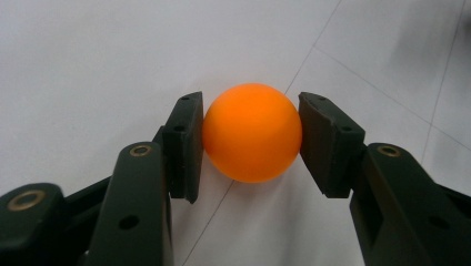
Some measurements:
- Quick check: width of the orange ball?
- 3.4 cm
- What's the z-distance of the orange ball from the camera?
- 7.5 cm
